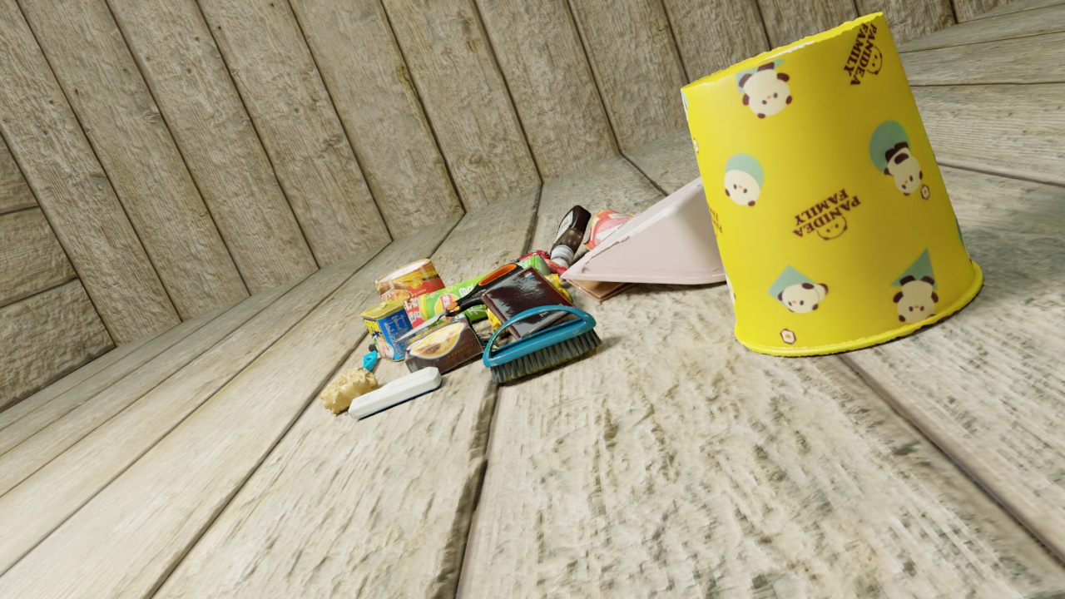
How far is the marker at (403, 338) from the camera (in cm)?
131.5
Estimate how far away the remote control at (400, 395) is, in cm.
101.7
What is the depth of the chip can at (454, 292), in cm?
126.2
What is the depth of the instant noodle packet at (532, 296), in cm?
115.4
